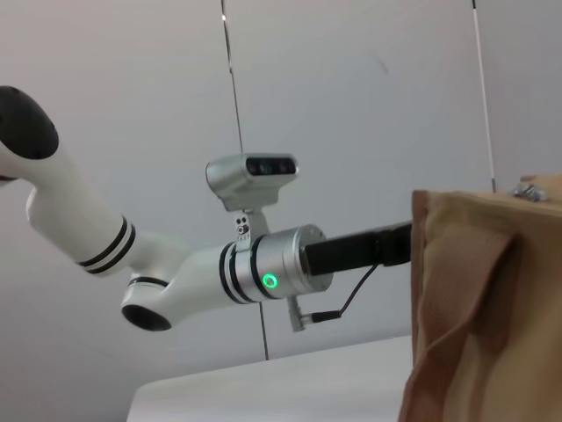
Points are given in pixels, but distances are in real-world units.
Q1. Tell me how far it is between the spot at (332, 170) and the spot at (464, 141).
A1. 22.0 centimeters.

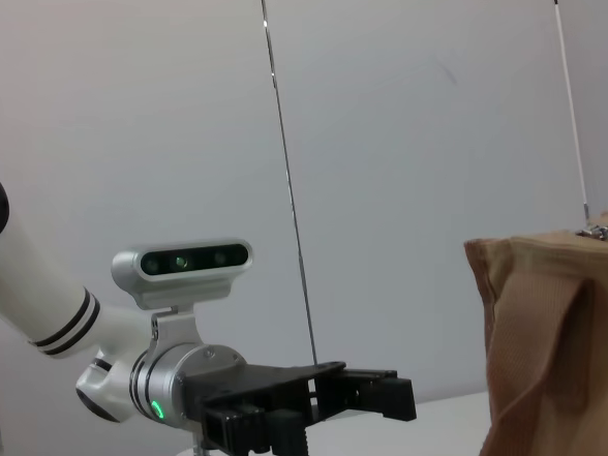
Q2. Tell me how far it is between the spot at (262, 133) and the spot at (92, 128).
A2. 21.0 centimeters.

